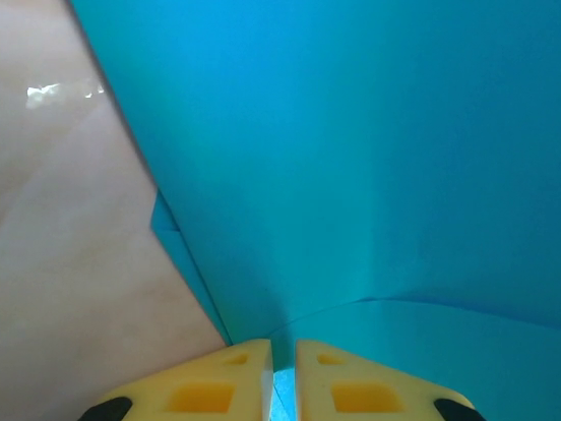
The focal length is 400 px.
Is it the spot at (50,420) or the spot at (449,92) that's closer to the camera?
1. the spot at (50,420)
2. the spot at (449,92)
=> 1.
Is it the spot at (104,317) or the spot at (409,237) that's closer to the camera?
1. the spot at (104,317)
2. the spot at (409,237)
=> 1.
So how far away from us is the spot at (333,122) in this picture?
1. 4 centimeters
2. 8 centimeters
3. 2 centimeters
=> 2.
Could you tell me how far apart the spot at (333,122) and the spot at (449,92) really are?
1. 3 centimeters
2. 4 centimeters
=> 1.
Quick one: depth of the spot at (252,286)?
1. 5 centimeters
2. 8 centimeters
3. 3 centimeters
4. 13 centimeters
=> 2.
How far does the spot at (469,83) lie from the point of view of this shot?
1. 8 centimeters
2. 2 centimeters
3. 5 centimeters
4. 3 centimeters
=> 1.
